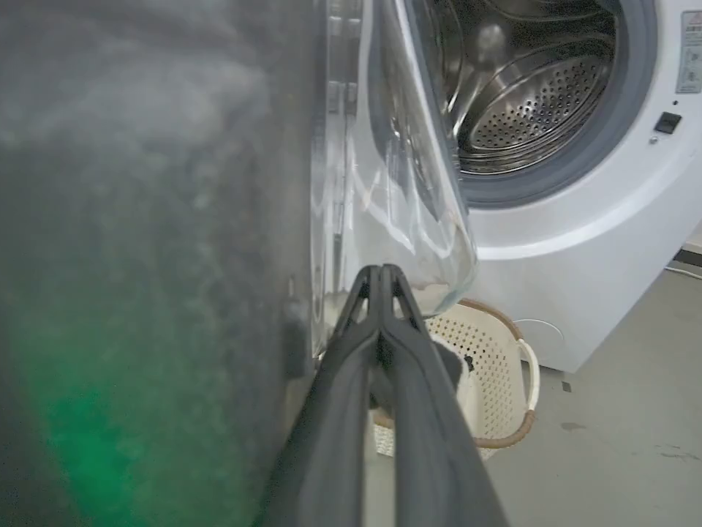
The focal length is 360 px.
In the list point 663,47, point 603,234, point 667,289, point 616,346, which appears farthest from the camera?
point 667,289

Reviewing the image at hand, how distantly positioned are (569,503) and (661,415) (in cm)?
28.7

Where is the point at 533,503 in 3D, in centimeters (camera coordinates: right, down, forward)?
(26.8, 35.6, 49.7)

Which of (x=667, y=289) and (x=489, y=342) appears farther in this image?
(x=667, y=289)

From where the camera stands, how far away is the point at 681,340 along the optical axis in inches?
28.58

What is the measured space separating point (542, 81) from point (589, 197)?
29.5cm

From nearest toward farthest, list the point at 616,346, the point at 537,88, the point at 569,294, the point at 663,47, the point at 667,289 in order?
the point at 663,47
the point at 569,294
the point at 537,88
the point at 616,346
the point at 667,289

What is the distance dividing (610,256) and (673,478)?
16.09 inches

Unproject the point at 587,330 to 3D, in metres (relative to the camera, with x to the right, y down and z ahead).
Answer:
(0.391, 0.113, 0.550)

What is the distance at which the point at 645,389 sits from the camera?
2.092 feet

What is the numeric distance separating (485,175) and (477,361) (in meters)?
0.323

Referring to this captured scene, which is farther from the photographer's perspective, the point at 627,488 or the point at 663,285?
the point at 663,285

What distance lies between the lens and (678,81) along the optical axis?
1.079ft

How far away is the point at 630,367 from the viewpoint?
0.675m

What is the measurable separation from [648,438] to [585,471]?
6.26 inches

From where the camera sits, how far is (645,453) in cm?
54.6

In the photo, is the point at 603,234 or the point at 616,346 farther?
the point at 616,346

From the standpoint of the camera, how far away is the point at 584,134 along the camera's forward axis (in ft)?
1.334

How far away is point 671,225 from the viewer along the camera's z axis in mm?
403

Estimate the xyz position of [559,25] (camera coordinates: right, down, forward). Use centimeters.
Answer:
(34.8, -40.1, 54.2)

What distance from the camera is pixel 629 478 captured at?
1.700 ft

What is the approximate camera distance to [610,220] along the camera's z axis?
433 mm

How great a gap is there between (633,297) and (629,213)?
0.491ft
